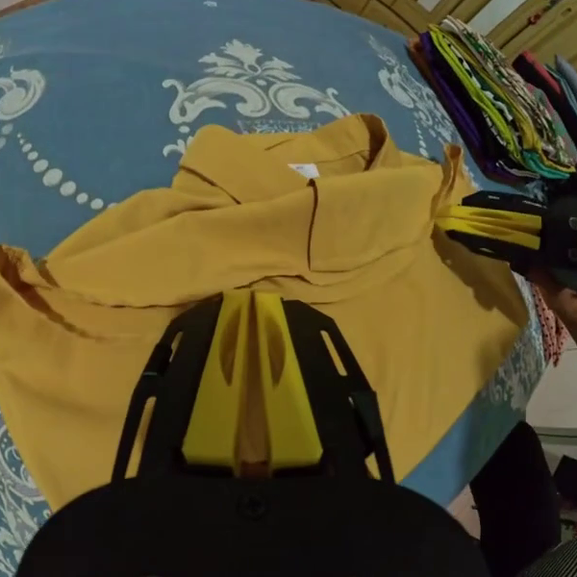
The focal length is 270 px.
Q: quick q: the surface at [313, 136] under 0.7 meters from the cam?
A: yes
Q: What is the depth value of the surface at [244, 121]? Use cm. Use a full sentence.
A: The camera sees the surface at [244, 121] at a depth of 31.2 centimeters.
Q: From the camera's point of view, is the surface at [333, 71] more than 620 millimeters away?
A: no
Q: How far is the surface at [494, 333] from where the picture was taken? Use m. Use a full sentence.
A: The estimated depth of the surface at [494, 333] from the camera is 0.407 meters.
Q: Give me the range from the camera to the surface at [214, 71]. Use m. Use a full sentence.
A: Looking through the camera, the surface at [214, 71] is about 0.311 meters away.
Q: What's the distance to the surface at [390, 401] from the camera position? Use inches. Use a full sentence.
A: The surface at [390, 401] lies at roughly 11.6 inches from the camera.
